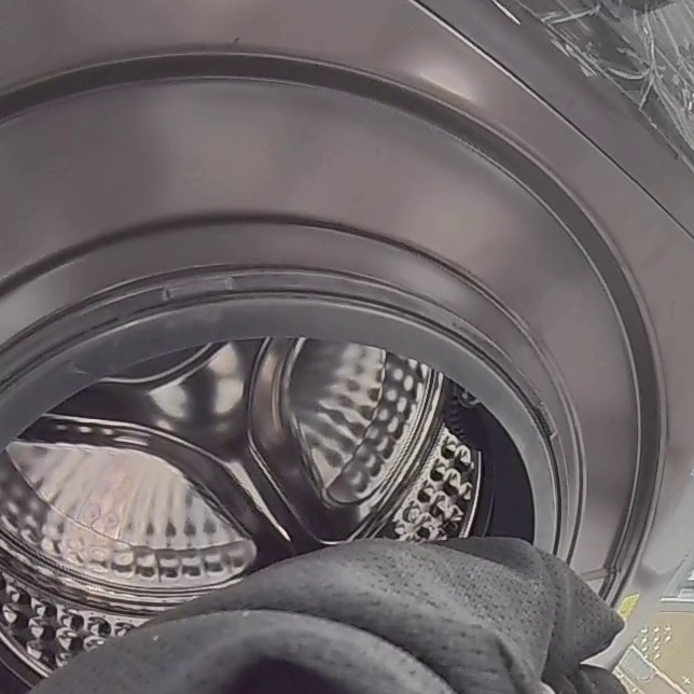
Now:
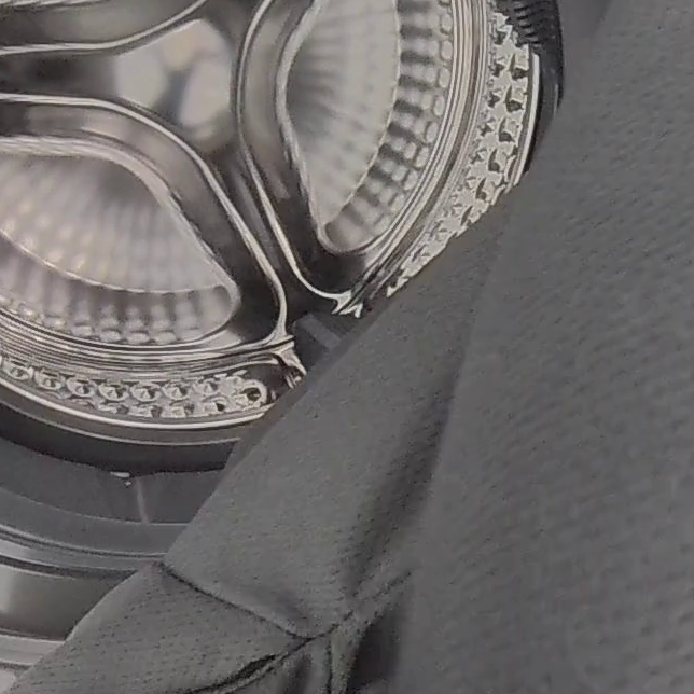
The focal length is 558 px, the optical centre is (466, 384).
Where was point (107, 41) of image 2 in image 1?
[135, 367]
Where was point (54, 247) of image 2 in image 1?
[99, 520]
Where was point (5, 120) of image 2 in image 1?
[54, 425]
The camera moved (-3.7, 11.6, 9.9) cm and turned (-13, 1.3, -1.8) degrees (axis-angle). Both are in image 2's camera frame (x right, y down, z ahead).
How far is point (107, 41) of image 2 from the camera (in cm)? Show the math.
In image 1: (135, 367)
Lens distortion: too large to triangulate
Depth ~ 30.0 cm
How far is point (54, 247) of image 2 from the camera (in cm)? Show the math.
In image 1: (99, 520)
Lens distortion: too large to triangulate
Depth ~ 36.2 cm
